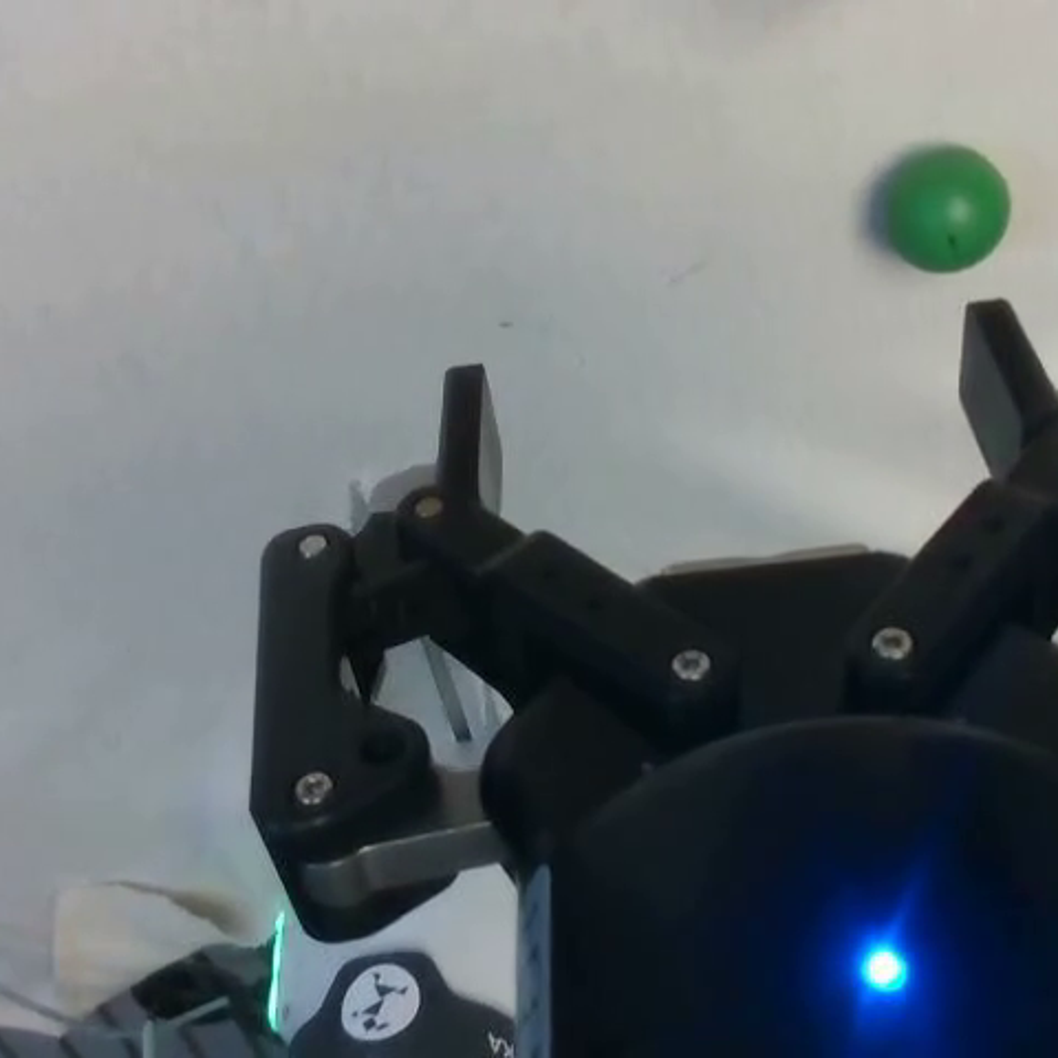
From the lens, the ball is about forty-six centimetres away.
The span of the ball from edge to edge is five centimetres.
